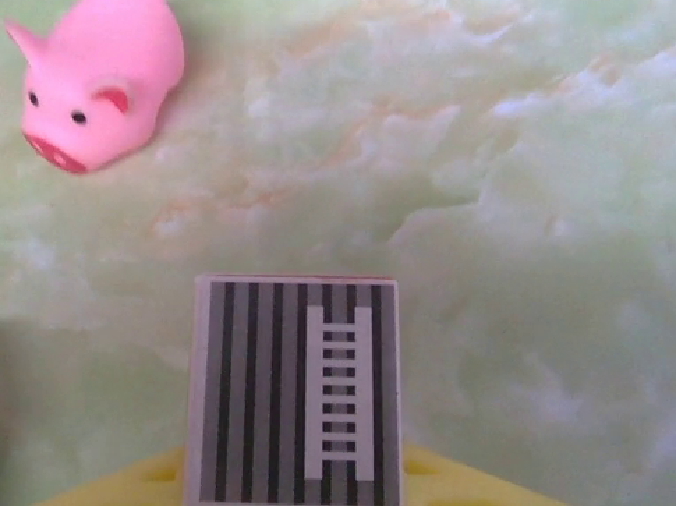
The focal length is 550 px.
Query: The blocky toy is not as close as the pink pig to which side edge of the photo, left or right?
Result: left
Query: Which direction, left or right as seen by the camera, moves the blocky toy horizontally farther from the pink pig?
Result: right
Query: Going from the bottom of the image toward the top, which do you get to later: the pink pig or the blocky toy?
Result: the pink pig
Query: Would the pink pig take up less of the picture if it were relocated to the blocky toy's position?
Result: no
